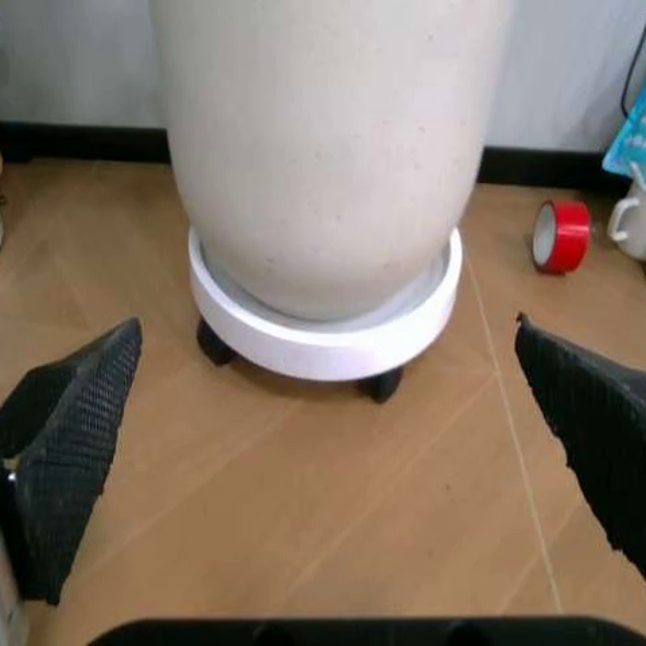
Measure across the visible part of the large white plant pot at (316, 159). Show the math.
True size: about 32.9 cm
Opposite edges: (174, 159), (478, 159)
Size in the image = 478 - 174 = 304 px
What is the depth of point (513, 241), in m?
0.805
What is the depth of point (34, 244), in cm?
81.0
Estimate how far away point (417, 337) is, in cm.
53.5
